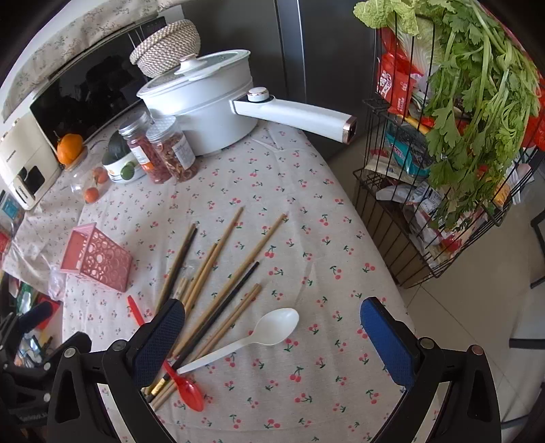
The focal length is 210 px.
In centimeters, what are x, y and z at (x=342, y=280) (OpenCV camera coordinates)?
(8.0, 4.7, 23.5)

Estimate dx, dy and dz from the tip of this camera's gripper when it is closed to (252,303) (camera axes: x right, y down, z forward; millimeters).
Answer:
(-27, 39, 109)

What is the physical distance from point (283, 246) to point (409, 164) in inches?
9.52

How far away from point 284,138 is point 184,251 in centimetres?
28.4

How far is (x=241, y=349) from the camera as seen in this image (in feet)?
0.695

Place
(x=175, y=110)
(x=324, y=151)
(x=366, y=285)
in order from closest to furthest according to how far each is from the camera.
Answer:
(x=366, y=285), (x=175, y=110), (x=324, y=151)

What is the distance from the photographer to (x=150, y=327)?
0.074 metres

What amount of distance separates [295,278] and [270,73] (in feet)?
1.838

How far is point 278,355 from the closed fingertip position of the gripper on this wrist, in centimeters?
11.5

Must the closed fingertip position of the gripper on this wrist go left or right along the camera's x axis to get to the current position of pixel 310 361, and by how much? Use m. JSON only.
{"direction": "right", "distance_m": 0.037}

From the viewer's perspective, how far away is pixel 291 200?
30.7 cm

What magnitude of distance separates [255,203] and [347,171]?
0.558 meters

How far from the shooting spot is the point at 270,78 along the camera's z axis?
1.559 feet

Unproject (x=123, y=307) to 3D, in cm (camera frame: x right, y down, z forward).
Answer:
(-23.3, 10.4, 25.1)

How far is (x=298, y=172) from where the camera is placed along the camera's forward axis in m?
0.335

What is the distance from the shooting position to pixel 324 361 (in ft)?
0.626

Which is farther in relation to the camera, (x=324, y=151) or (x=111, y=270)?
(x=324, y=151)

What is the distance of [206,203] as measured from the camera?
32.6cm

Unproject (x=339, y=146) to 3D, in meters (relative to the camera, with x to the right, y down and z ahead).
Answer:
(0.258, -0.369, 0.742)

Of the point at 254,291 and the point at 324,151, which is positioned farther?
the point at 324,151

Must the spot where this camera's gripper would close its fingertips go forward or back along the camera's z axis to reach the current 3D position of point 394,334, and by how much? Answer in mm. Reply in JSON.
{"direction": "back", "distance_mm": 59}

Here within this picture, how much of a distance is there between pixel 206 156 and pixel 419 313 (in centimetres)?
67.5

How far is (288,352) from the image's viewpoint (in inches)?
7.99

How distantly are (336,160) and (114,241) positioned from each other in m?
0.773

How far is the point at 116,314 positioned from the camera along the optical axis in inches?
9.67

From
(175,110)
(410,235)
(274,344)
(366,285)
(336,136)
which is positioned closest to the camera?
(274,344)

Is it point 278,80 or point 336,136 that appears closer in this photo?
point 336,136
